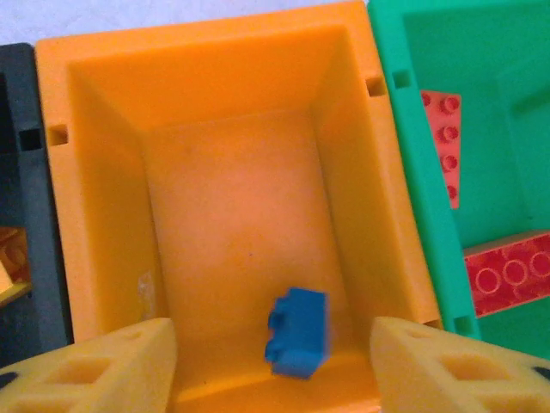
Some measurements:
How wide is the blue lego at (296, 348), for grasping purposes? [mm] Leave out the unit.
27

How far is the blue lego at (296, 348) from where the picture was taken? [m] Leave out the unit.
0.147

